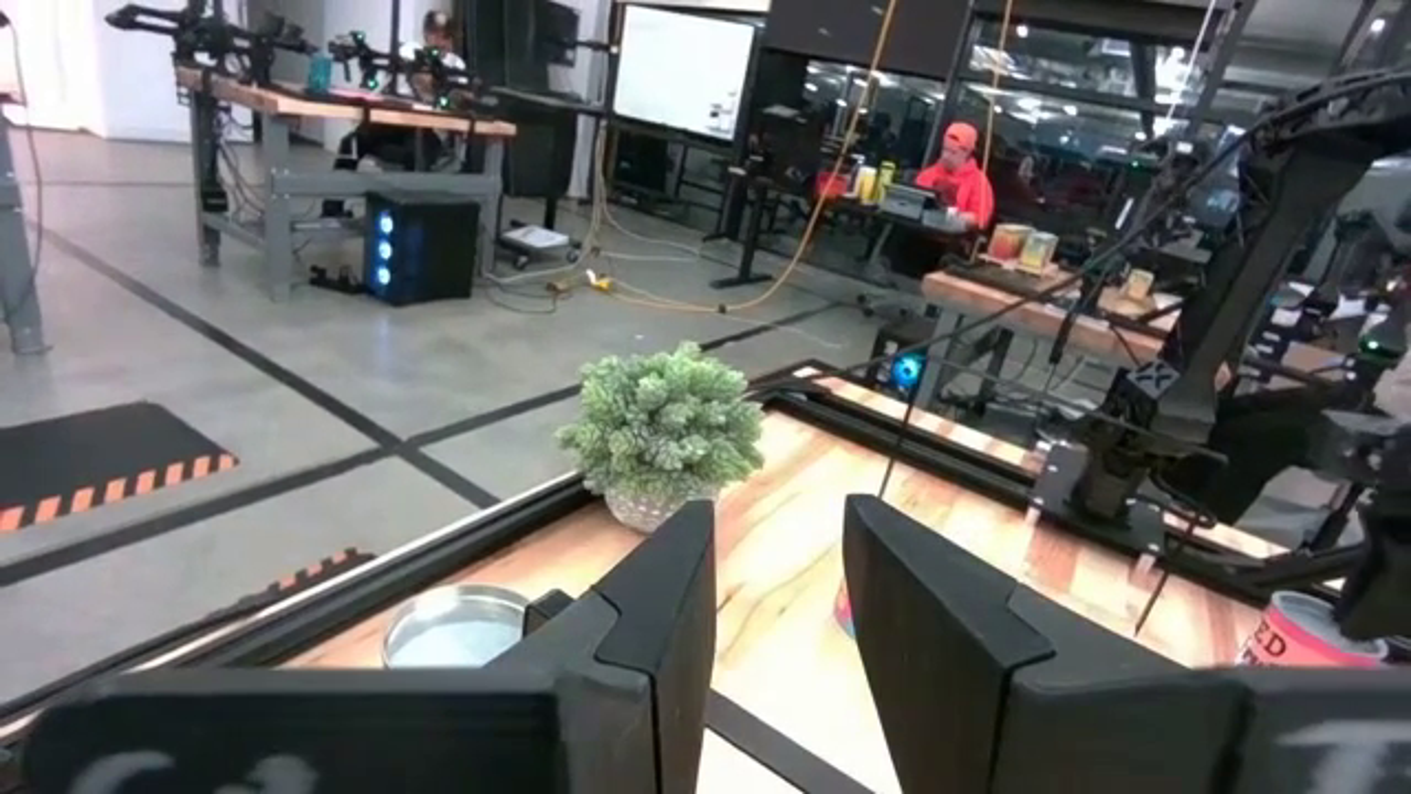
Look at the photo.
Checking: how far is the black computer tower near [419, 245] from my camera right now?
Roughly 351.4cm.
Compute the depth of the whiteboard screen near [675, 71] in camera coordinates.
Roughly 358.0cm.
